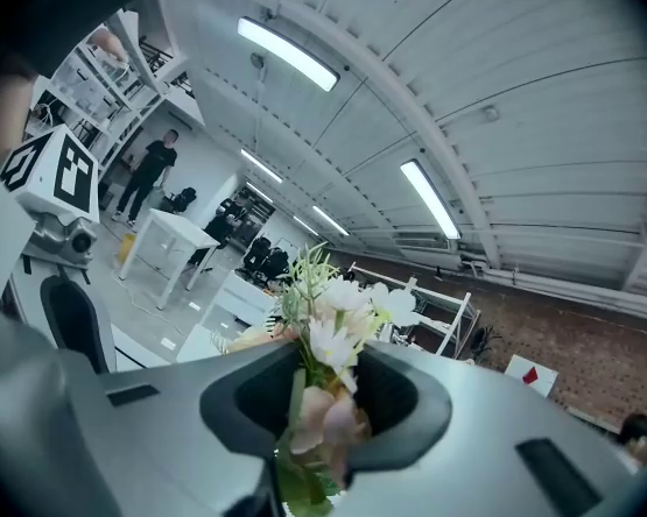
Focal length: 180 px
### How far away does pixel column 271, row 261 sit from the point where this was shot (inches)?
163.0 inches

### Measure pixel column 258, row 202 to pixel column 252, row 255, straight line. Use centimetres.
143.2 centimetres

